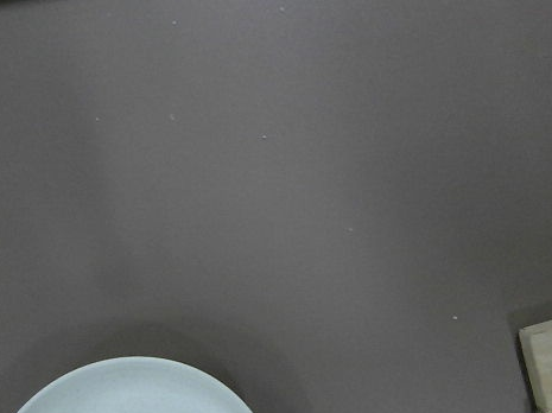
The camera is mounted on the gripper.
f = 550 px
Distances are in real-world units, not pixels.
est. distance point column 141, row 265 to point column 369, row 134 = 7.5 in
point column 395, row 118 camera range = 16.1 in
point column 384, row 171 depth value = 16.0 in
